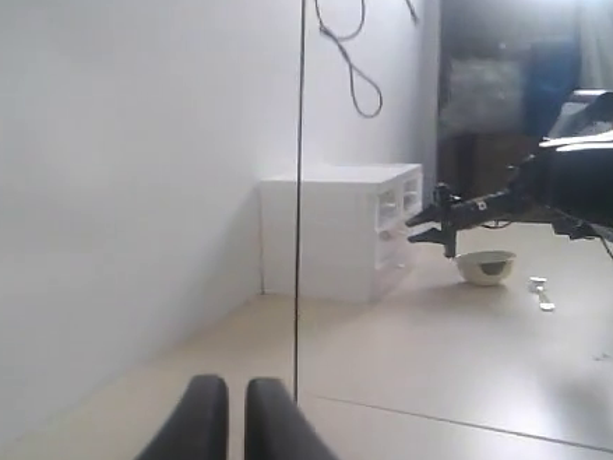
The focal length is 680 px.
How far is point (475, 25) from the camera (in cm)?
238.9
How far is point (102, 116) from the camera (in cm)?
90.5
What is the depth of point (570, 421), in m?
0.840
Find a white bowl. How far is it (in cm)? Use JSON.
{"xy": [485, 264], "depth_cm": 139.6}
